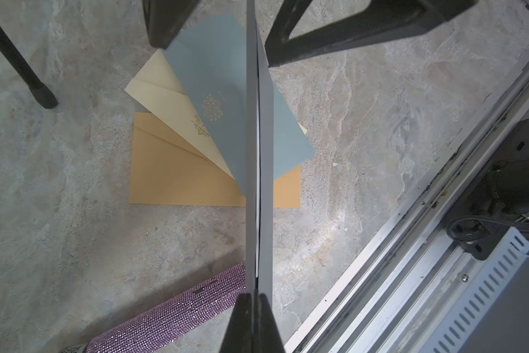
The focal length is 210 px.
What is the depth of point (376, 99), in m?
0.29
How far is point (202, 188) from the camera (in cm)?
26.5
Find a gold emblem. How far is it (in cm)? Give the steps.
Location: (211, 104)
Edge pixels: (212, 95), (217, 119)
Apparent size = √((217 − 212)² + (119 − 95)²) = 25 px
Actual size ≈ 3.0 cm
Depth = focal length × actual size / apparent size = 210 × 3.0 / 25 = 25.2 cm
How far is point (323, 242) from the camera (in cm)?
27.4
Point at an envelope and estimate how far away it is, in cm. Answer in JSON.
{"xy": [174, 176], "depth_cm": 26.3}
